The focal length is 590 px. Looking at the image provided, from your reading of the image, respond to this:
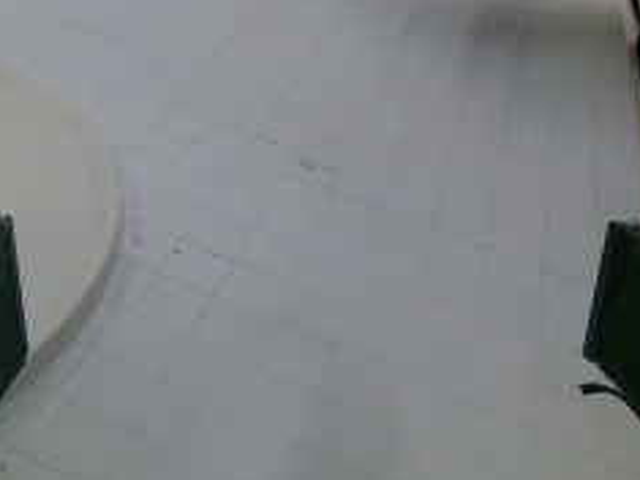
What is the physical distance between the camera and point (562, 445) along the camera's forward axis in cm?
21.0

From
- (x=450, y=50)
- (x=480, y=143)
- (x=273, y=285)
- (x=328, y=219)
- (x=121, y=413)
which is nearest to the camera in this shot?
(x=121, y=413)

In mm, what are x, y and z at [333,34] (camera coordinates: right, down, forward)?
(8, -133, 381)

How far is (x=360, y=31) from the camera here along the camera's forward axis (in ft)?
1.277

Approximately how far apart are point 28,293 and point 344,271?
0.120 meters

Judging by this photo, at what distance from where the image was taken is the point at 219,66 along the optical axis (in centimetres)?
32.9

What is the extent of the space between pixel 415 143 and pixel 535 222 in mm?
70

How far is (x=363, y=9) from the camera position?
41.1 centimetres

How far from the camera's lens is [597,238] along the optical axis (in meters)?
0.289

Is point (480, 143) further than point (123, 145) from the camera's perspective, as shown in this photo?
Yes

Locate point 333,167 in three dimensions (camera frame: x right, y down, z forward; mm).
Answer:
(6, -35, 286)

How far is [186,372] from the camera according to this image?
0.196m

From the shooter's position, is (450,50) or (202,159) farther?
(450,50)

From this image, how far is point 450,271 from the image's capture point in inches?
10.03

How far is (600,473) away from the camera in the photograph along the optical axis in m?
0.206

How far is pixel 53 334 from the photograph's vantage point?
183mm

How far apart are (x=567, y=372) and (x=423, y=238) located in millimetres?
75

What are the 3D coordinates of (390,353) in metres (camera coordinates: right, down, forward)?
(0.025, 0.041, 0.221)

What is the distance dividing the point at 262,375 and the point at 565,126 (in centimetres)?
24.3

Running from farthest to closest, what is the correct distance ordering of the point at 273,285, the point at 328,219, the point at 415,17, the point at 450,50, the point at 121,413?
the point at 415,17 → the point at 450,50 → the point at 328,219 → the point at 273,285 → the point at 121,413

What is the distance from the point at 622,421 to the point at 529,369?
3.3 centimetres

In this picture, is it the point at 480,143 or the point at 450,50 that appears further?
the point at 450,50

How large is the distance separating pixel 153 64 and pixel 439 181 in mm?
167
